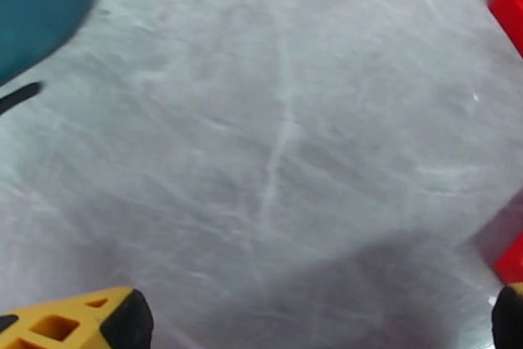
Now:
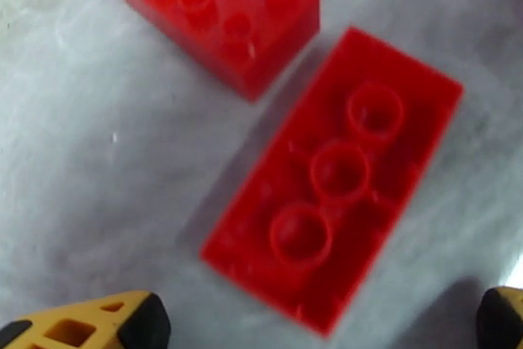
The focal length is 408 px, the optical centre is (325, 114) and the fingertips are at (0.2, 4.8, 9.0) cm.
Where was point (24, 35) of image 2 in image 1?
out of view
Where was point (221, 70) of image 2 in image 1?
out of view
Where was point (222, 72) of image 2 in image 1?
out of view
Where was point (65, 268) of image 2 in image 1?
[409, 173]
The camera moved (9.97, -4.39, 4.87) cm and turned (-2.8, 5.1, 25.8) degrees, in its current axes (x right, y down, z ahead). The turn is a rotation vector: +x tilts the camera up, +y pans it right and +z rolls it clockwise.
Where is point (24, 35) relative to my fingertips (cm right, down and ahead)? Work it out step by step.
Same point in image 1: out of view, so can't triangulate
Depth by eye ≈ 12.3 cm
Right of the camera ≈ -12.0 cm
Down from the camera ≈ -3.2 cm
From the fingertips = (right, down, depth) − fingertips = (-12.0, -3.2, 12.3) − (0.2, 4.8, 9.0) = (-12.2, -8.0, 3.3) cm
Is that point where the fingertips would close? no
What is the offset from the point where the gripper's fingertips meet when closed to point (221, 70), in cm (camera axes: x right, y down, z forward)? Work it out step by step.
Same point in image 1: out of view, so can't triangulate
Depth by eye ≈ 10.5 cm
Right of the camera = (x − centre x) × depth ÷ focal length = (221 − 325) × 10.5 ÷ 408 = -2.7 cm
Down from the camera = (y − centre y) × depth ÷ focal length = (70 − 114) × 10.5 ÷ 408 = -1.1 cm
From the fingertips = (right, down, depth) − fingertips = (-2.7, -1.1, 10.5) − (0.2, 4.8, 9.0) = (-2.9, -5.9, 1.5) cm
Is that point where the fingertips would close? no
